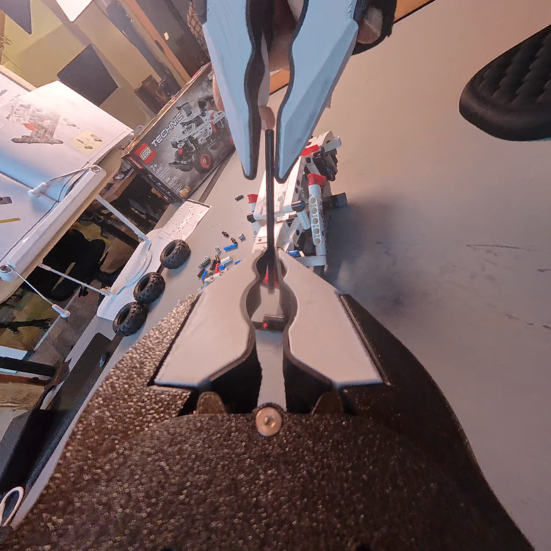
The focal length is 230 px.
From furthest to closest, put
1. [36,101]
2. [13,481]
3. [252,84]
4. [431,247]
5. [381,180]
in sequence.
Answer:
[36,101] → [13,481] → [381,180] → [431,247] → [252,84]

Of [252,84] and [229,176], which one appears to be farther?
[229,176]

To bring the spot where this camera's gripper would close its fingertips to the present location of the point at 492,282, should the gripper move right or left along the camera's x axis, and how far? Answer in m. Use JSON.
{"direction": "right", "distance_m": 0.145}

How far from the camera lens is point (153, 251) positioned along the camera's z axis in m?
0.500

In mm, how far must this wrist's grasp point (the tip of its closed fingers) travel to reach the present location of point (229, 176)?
402

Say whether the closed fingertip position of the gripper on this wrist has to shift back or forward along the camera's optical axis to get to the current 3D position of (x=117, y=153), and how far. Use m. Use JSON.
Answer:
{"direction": "forward", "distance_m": 0.262}

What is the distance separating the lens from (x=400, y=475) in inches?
1.74

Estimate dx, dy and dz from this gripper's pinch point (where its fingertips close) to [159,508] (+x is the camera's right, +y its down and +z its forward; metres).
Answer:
(-0.020, 0.055, -0.112)

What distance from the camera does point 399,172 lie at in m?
0.247

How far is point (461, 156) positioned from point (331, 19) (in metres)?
0.197

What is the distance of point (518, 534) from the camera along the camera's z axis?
0.041m

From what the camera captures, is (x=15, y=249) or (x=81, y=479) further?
(x=15, y=249)

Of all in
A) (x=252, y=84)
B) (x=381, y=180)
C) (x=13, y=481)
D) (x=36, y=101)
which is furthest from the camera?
(x=36, y=101)

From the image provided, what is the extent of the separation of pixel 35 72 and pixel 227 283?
4.650 meters

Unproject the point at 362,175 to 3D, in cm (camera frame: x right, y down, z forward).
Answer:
(10.4, -11.8, 27.4)

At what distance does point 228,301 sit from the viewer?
9.3 centimetres

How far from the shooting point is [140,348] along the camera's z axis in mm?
74

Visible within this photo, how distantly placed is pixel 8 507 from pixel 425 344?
21.84 inches

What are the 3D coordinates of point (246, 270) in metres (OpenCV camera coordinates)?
(-0.014, -0.002, 0.111)

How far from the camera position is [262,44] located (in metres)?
0.116

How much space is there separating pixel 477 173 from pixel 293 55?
0.195 m

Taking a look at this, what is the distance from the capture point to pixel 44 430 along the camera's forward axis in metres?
0.367

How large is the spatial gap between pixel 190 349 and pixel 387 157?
0.296 m

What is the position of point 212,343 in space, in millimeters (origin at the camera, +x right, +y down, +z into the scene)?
(-21, 22, 76)

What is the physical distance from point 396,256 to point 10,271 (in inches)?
18.77

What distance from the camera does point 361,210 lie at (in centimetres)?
24.8
